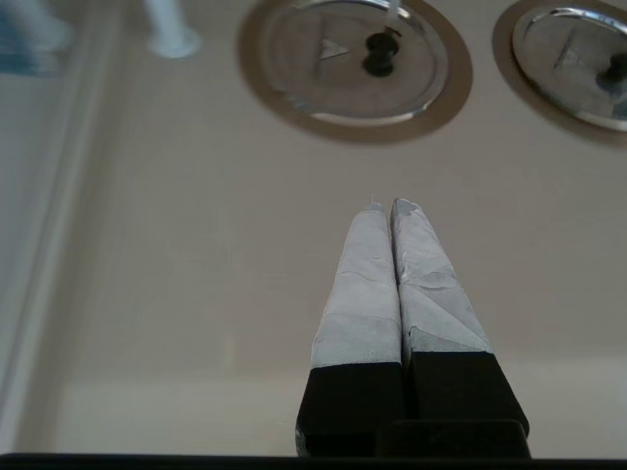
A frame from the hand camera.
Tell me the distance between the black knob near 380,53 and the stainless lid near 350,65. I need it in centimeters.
4
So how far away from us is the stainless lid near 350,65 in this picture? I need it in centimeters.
55
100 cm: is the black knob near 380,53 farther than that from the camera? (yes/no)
no
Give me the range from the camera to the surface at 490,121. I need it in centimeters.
52
